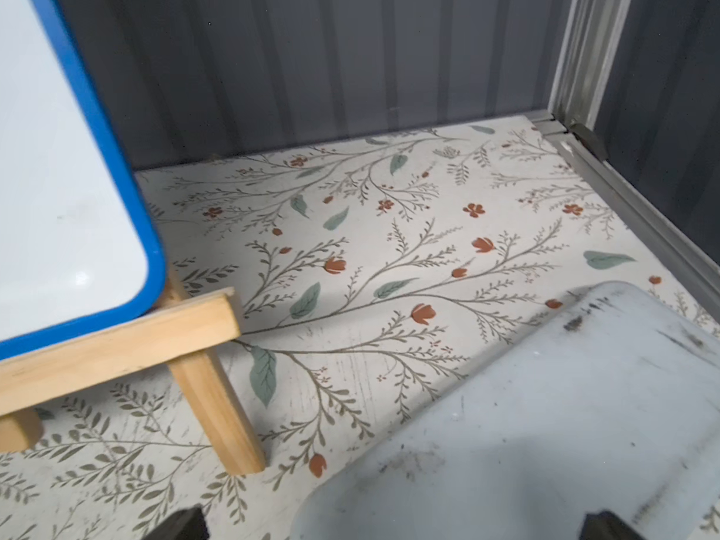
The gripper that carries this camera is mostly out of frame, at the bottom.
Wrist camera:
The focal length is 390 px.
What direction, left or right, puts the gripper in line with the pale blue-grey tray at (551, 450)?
Right!

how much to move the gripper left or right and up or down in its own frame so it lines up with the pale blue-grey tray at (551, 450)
Move 59 millimetres to the right and 28 millimetres down.

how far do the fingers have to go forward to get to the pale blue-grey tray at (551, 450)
53 millimetres ahead.

